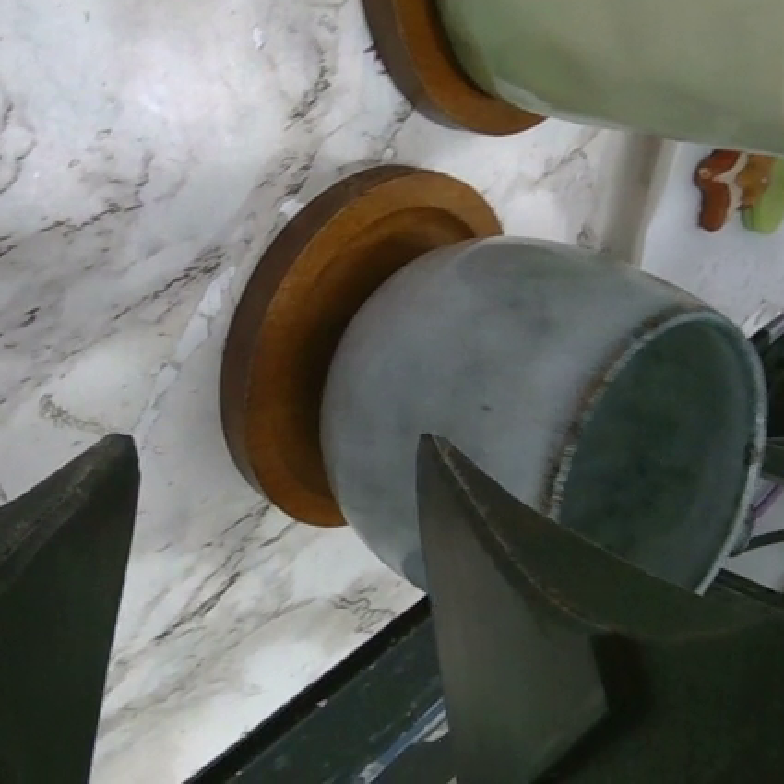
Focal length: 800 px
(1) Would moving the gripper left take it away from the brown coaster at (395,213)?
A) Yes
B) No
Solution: A
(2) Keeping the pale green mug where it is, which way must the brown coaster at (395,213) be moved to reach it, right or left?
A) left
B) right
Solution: B
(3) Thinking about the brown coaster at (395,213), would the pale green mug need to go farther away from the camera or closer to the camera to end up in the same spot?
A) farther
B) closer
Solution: A
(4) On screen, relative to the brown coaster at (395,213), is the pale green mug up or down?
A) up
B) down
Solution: A
